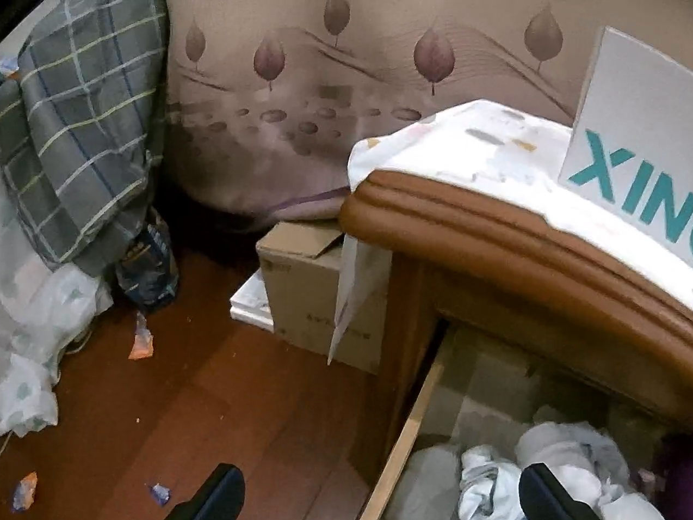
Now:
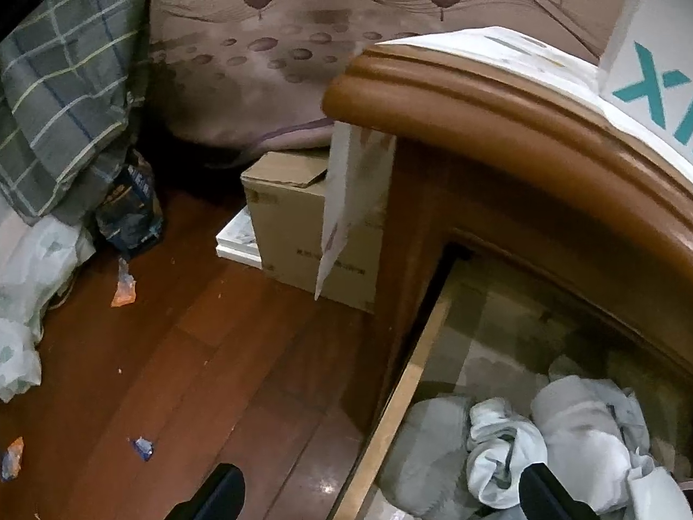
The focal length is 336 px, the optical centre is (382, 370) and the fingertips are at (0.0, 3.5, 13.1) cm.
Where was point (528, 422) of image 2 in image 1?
[510, 462]
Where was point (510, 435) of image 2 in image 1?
[494, 474]
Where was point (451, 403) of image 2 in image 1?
[445, 450]
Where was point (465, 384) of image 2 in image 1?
[459, 435]
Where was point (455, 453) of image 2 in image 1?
[449, 492]
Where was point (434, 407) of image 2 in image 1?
[431, 454]
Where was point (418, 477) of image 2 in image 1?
[419, 512]
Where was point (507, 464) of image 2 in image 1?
[491, 497]
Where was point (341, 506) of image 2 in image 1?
out of view
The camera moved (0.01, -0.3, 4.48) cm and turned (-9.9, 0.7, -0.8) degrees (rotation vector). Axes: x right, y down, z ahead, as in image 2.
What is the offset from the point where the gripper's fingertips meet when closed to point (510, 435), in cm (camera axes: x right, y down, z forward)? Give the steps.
In image 1: (494, 474)
Lens distortion: small
With the camera's turn undone = (494, 474) rotated by (9.9, -0.7, 0.8) degrees = (484, 414)
Disparity in x = 484 - 510 = -26 px
Pixels from centre = 484 - 382 = 102 px
Depth = (focal length * move right - pixels from centre * move ahead) / disparity = (336 * 0.01 - 102 * 4.48) / (-26) = (3.36 - 456.96) / (-26) = -453.6 / (-26) = 17.4 cm
Right of the camera: about 7.1 cm
Down from the camera: about 3.6 cm
Offset = (right, down, depth) - fingertips = (7.1, 3.6, 17.4) - (0.0, 3.5, 13.1) = (7.1, 0.1, 4.3) cm
If I closed now, would that point be between the fingertips? no
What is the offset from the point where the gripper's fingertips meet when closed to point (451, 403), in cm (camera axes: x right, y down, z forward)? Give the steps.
In image 1: (445, 450)
Lens distortion: small
With the camera's turn undone = (445, 450) rotated by (9.9, -0.7, 0.8) degrees = (439, 391)
Disparity in x = 439 - 451 = -12 px
Pixels from centre = 439 - 382 = 57 px
Depth = (focal length * move right - pixels from centre * move ahead) / disparity = (336 * 0.01 - 57 * 4.48) / (-12) = (3.36 - 255.36) / (-12) = -252 / (-12) = 21.0 cm
Right of the camera = (x - centre x) * depth / focal length = (451 - 382) * 21.0 / 336 = 4.3 cm
Down from the camera = (y - centre y) * depth / focal length = (403 - 370) * 21.0 / 336 = 2.1 cm
Offset = (right, down, depth) - fingertips = (4.3, 2.1, 21.0) - (0.0, 3.5, 13.1) = (4.3, -1.4, 7.9) cm
If I closed now, would that point be between the fingertips? no
